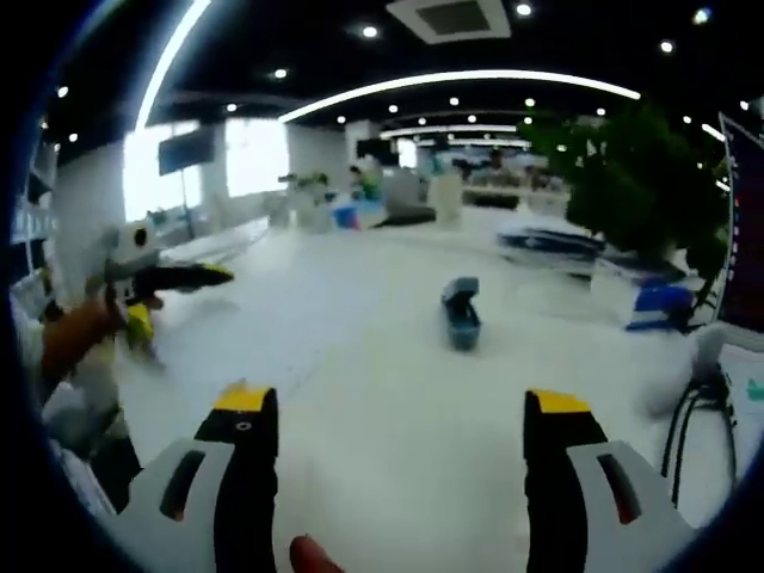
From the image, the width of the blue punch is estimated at 2.6 cm.
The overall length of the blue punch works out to 5.7 cm.
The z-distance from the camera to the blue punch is 20.5 cm.
